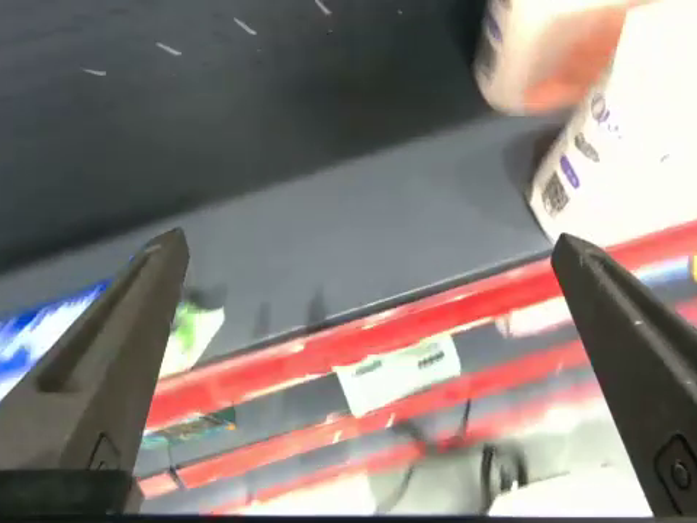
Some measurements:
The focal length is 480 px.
**Question:** Please compute the straight-line distance between the surface at (26, 228) and the surface at (211, 347). A rough figure will do.
**Answer:** Estimated: 22 cm.

**Question:** Is the distance from the camera to the surface at (127, 151) smaller than the distance from the camera to the surface at (365, 311)? (Y/N)
**Answer:** N

**Question:** Give me the depth of the surface at (520, 378). A rough figure will do.
**Answer:** Roughly 73 cm from the viewpoint.

**Question:** Now find how far the surface at (228, 327) is from the surface at (365, 311). A rough figure will do.
**Answer:** My estimate is 10 cm.

**Question:** I'm trying to figure out if the surface at (211, 347) or the surface at (510, 395) is closer to the camera. Which?
**Answer:** The surface at (211, 347) is closer to the camera.

**Question:** Verify: the surface at (228, 327) has smaller depth from the camera than the surface at (26, 228). (Y/N)
**Answer:** Y

**Question:** So how far is the surface at (520, 378) from the surface at (510, 395)? A rough figure will do.
**Answer:** It comes to 3 cm.

